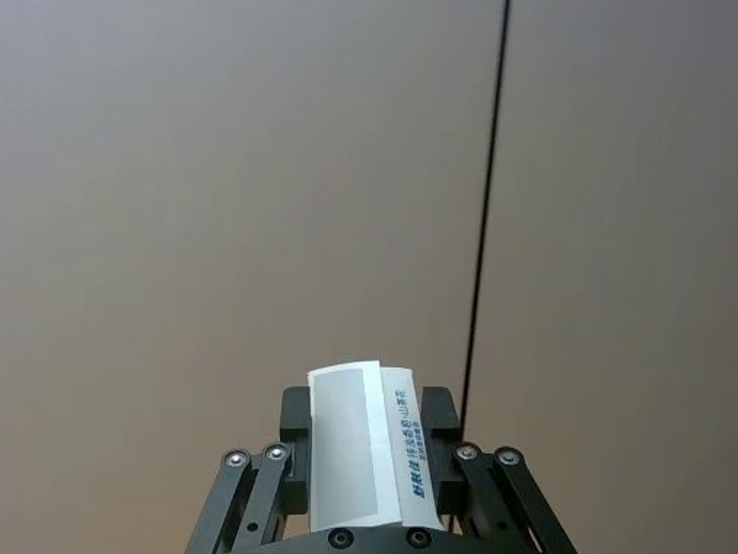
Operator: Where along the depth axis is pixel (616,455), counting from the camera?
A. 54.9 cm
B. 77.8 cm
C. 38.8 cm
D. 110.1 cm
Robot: C
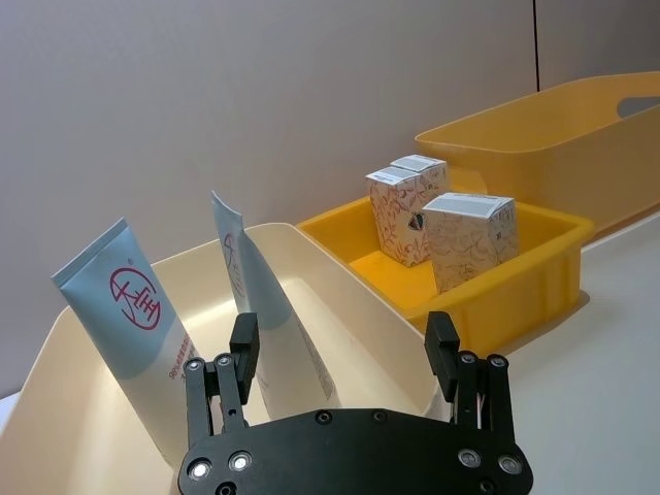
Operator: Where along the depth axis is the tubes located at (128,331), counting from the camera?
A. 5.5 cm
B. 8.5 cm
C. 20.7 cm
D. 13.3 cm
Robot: C
